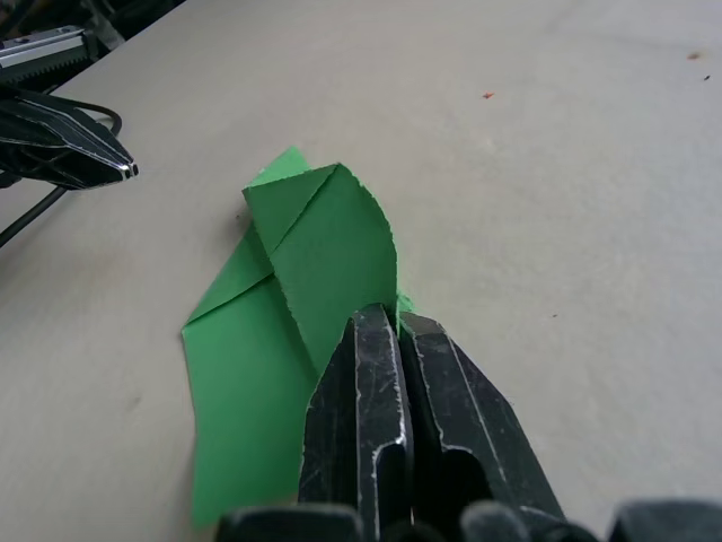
How far into the scene is the spot at (468,281), counting from the camera?
Somewhere near 0.140 m.
Which is farther away in this picture, the spot at (128,255) or the spot at (465,86)?
The spot at (128,255), I'd say.
Tell which is farther away: the spot at (591,444) or the spot at (467,224).
Farther: the spot at (467,224)
Along the viewing direction, how far away is the spot at (222,497)?
It's roughly 0.125 m from the lens.
If I drew a straight line from the spot at (465,86) to the spot at (468,281), how long would it be?
Best guess: 0.105 m.
does the spot at (426,200) exceed 0.1 m in distance from the camera
(Y/N)
Y
Find the real distance, not the image one, between the spot at (591,444) and the spot at (467,224).
0.080 m
The spot at (426,200) and the spot at (222,497): distance?
My estimate is 0.120 m.
